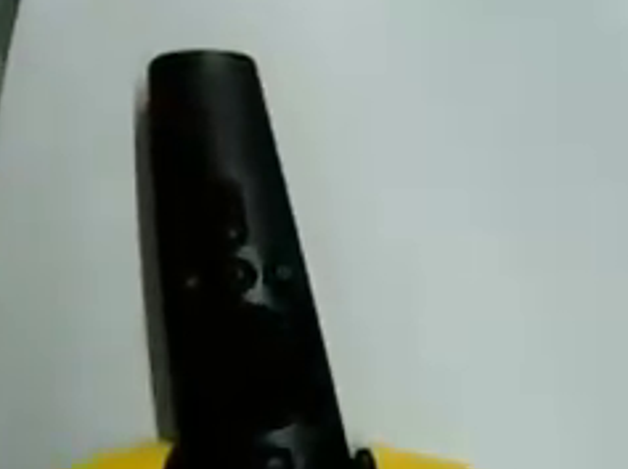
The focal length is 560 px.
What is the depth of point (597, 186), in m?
0.172
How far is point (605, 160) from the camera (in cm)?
17.9
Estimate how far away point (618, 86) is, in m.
0.203
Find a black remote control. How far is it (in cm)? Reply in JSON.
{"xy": [266, 467], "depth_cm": 10.6}
